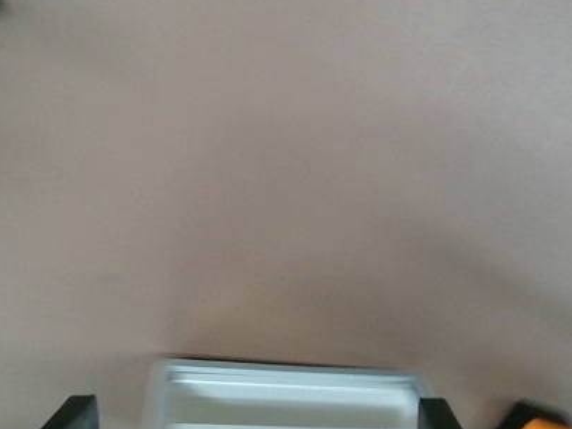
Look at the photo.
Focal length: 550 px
(1) Which of the spot at pixel x=241, y=86 and the drawers at x=288, y=388 is the camera farther from?
Solution: The drawers at x=288, y=388.
(2) Which one is deeper in the image, the spot at pixel x=214, y=48 or the spot at pixel x=236, y=291?
Solution: The more distant is the spot at pixel x=236, y=291.
(3) Between the drawers at x=288, y=388 and the spot at pixel x=214, y=48, how far is it?
Solution: About 35.4 cm, straight-line.
